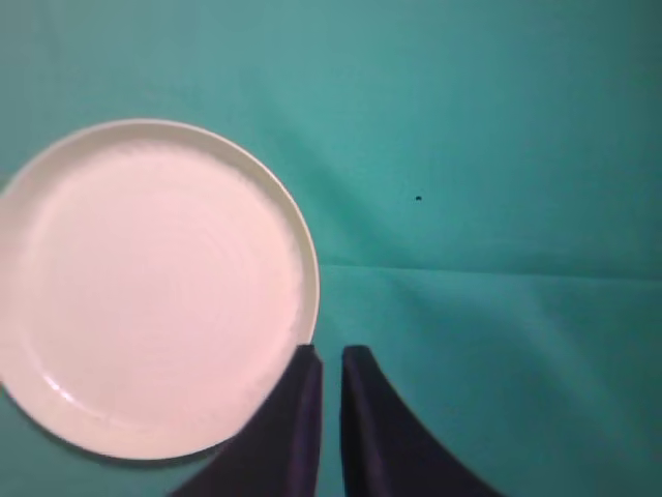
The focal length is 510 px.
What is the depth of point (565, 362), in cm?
32.7
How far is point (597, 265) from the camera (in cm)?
33.1
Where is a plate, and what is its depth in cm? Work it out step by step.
Pixel: (156, 291)
Edge pixels: (159, 120), (159, 459)
Size in pixels = 459 - 120 = 339 px
True size: about 19.8 cm
Depth = focal length * true size / size in pixels = 510 * 19.8 / 339 = 29.8 cm
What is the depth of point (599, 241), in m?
0.332
